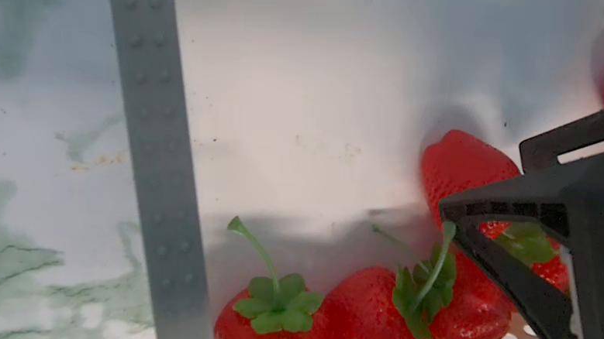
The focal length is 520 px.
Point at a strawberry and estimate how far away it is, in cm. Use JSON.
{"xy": [267, 328], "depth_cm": 17.2}
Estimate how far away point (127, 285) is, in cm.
18.2
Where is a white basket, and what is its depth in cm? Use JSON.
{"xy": [391, 2], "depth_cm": 20.5}
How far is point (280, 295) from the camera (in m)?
0.18
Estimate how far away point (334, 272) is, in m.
0.21
